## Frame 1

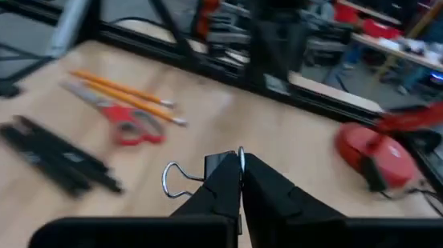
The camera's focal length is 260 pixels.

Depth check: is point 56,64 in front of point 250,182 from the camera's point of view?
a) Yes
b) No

b

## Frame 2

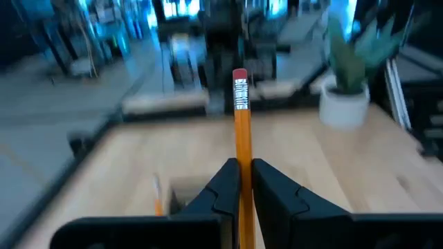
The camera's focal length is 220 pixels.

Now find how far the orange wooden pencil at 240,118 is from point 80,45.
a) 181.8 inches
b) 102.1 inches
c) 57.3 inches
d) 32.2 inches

a

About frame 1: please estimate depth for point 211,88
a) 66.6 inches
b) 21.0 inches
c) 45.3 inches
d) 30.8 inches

b

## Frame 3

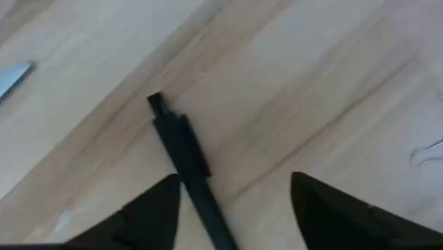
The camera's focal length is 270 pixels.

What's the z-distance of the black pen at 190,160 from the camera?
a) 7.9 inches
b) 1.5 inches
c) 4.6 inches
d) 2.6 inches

c

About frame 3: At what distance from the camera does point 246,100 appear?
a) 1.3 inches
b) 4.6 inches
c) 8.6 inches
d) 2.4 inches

b

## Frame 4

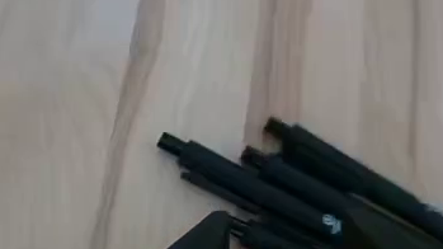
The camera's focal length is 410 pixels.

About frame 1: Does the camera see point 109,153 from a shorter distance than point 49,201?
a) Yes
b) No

b

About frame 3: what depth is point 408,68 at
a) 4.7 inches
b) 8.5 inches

a

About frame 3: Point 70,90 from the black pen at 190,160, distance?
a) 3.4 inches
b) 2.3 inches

b

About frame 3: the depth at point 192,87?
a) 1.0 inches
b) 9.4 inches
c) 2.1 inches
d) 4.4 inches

d

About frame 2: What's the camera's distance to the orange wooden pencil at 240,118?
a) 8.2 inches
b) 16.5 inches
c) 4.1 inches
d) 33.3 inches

c

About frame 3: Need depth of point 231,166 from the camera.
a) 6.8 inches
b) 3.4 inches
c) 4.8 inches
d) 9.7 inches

c

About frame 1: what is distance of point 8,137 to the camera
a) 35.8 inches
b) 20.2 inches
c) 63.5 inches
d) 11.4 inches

d

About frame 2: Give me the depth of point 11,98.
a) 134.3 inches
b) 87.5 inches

a

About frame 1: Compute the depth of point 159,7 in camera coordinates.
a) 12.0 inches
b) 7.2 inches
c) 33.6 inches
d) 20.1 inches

d

